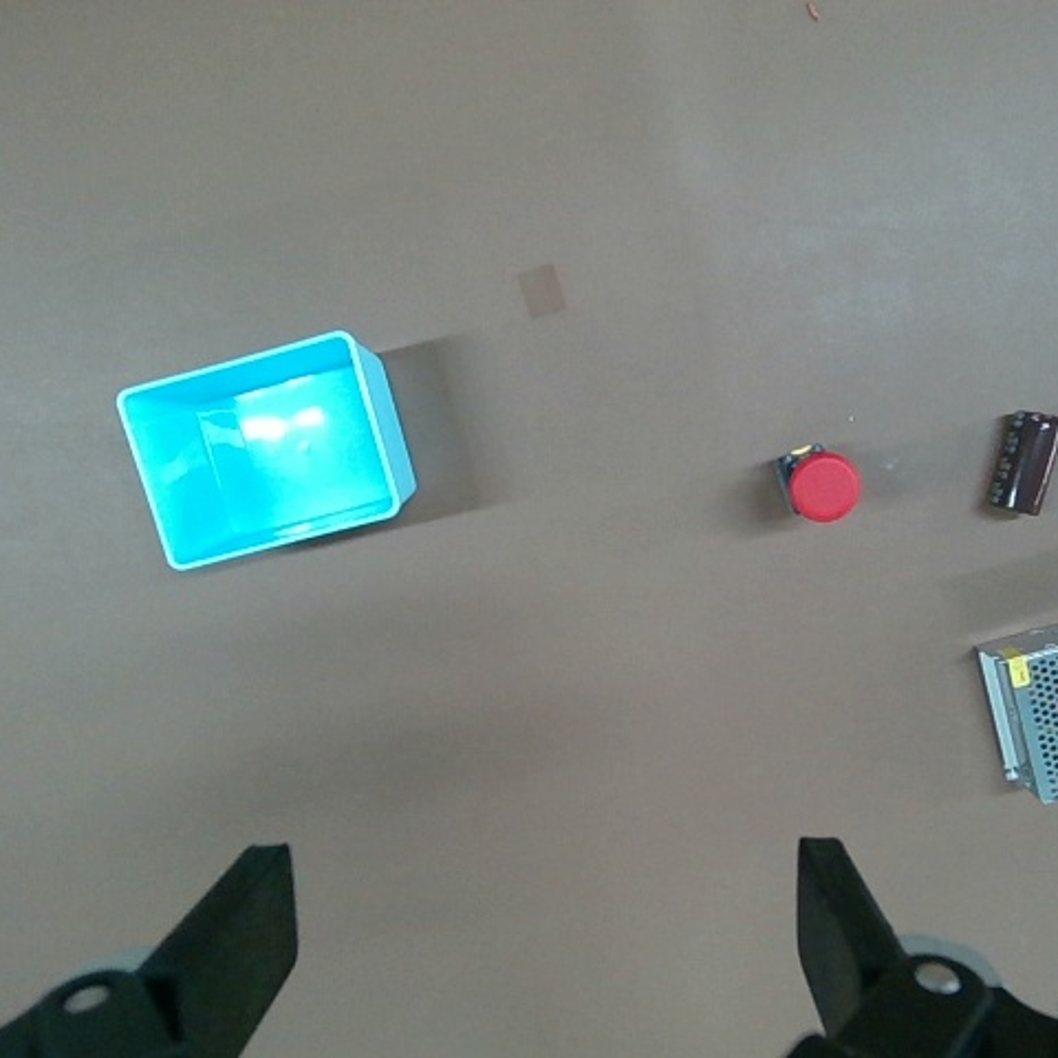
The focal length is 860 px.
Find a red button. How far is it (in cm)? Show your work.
Position in the image: (825, 483)
Opposite edges: (790, 487), (860, 487)
Size in pixels = 860 - 790 = 70 px
Real size: about 3.8 cm
Depth = focal length * real size / size in pixels = 860 * 3.8 / 70 = 46.7 cm
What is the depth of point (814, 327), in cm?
53.3
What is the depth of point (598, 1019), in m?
0.609
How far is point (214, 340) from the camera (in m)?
0.549
